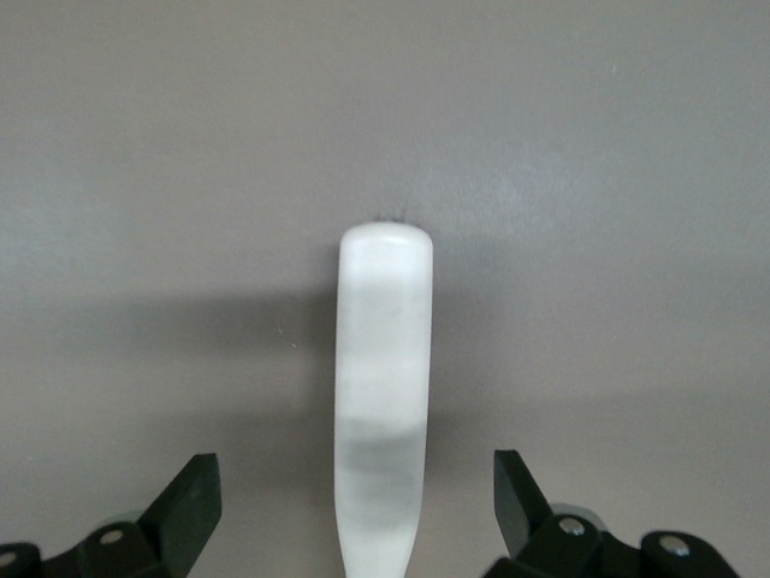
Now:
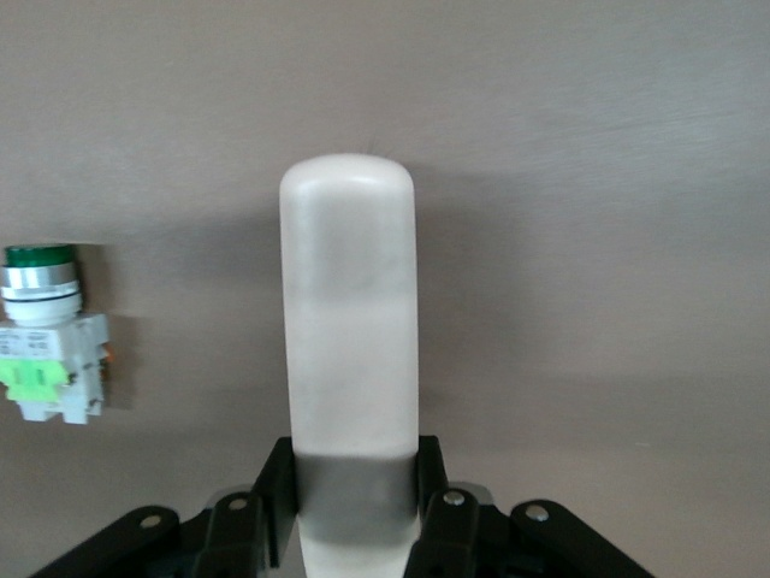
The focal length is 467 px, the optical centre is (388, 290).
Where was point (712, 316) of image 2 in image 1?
[53, 346]
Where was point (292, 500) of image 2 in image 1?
on the gripper
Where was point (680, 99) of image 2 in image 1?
[4, 187]
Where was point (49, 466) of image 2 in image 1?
out of view
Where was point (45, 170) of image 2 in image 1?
out of view
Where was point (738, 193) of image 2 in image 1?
[54, 254]
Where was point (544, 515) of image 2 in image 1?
on the gripper
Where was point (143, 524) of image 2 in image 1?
on the gripper
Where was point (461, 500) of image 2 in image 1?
on the gripper
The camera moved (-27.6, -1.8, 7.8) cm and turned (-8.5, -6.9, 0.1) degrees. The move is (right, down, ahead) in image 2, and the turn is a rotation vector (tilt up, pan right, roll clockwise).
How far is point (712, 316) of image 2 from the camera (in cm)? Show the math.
Same point in image 1: (53, 346)
Lens distortion: small
Without the rotation = (53, 346) rotated by (8.5, 6.9, -0.1) degrees = (134, 275)
Disparity in x = 134 - 712 = -578 px
Pixels from centre = 134 - 388 = -254 px
Depth = (focal length * move right - pixels from centre * move ahead) / disparity = (467 * (-27.6) - (-254) * 7.8) / (-578) = (-12889.2 - (-1981.2)) / (-578) = -10908 / (-578) = 18.9 cm
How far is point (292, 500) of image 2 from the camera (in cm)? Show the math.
Same point in image 1: it moves with the camera, so can't triangulate
Depth ~ 14.3 cm
